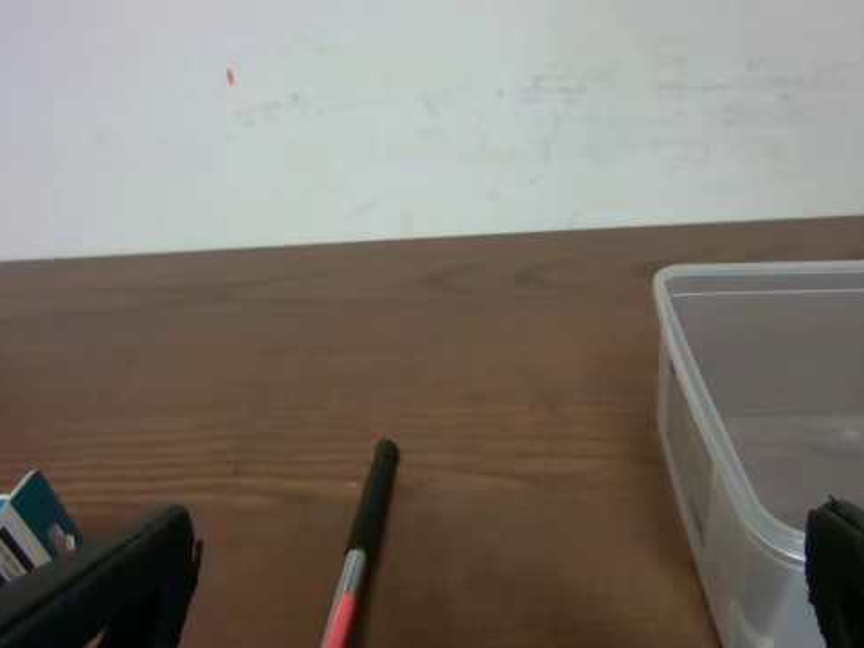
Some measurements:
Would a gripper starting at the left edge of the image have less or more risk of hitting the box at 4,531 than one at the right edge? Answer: More.
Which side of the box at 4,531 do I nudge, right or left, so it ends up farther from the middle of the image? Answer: Right.
